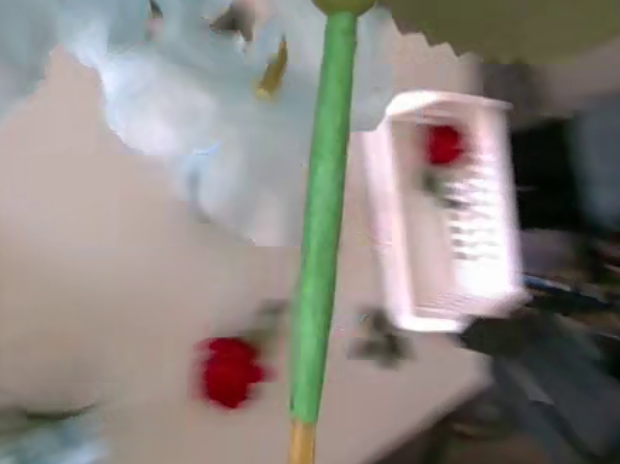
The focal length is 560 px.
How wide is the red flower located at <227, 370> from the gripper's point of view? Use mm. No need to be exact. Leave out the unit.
77
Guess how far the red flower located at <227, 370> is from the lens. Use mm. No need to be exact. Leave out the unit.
610
